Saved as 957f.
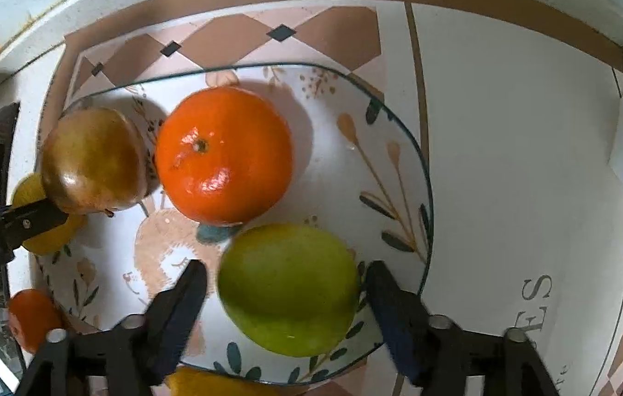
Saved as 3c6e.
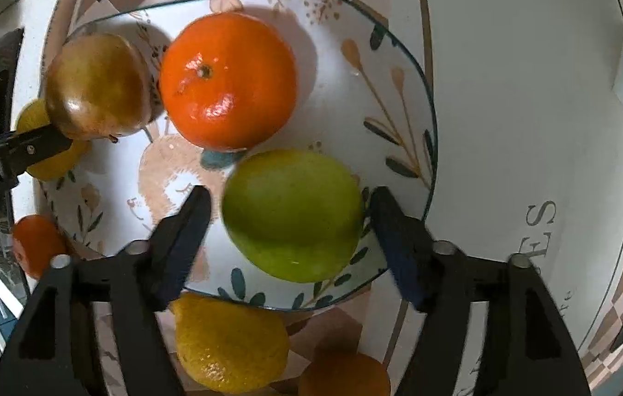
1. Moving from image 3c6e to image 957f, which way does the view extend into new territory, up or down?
Up.
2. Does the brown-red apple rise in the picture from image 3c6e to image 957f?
No.
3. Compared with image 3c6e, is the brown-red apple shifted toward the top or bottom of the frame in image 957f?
Bottom.
